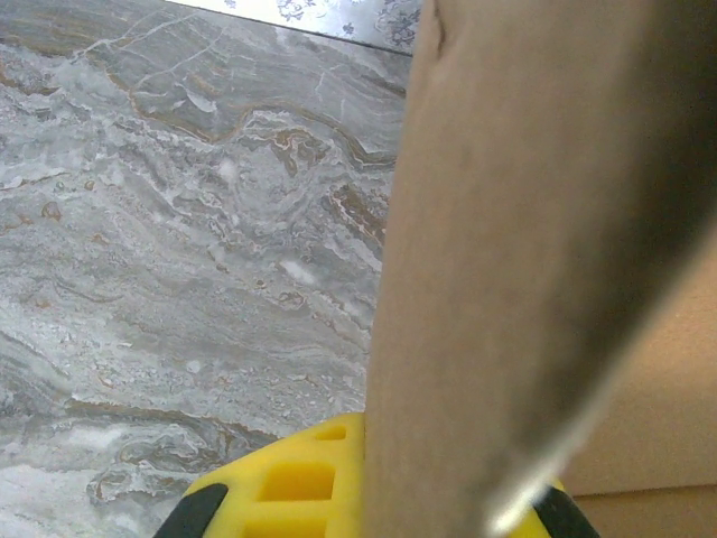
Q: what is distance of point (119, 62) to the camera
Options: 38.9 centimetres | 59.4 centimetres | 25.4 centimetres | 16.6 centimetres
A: 38.9 centimetres
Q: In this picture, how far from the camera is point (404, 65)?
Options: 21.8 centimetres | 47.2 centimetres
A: 47.2 centimetres
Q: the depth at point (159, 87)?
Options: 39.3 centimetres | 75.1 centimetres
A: 39.3 centimetres
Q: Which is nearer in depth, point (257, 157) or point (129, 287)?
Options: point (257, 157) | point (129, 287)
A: point (129, 287)
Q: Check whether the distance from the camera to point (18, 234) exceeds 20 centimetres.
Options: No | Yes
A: Yes
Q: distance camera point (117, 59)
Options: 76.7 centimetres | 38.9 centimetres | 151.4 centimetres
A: 38.9 centimetres
